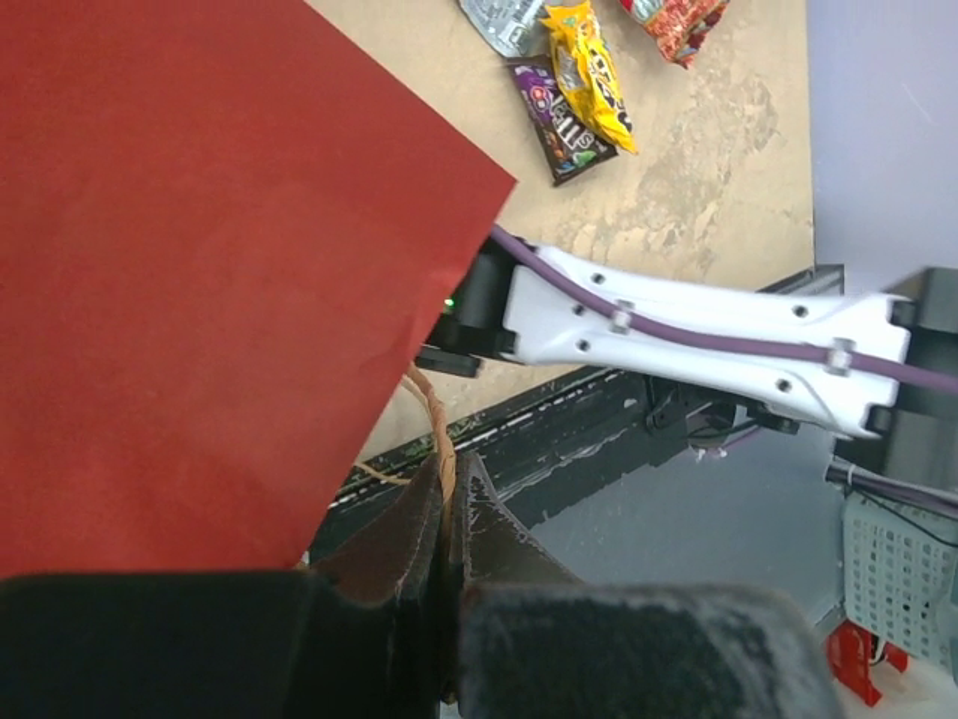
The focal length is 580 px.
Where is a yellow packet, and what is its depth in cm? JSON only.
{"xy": [584, 66], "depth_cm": 44.5}
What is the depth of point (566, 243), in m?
0.54
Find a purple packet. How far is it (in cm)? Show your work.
Location: (574, 149)
Opposite edges: (541, 56), (586, 169)
Apparent size = sqrt((586 - 541)**2 + (169 - 56)**2) = 122 px
Physical size ~ 9.7 cm
Distance from the camera = focal length * physical size / apparent size = 580 * 9.7 / 122 = 46.1 cm
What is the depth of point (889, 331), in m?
0.24
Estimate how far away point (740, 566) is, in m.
0.78
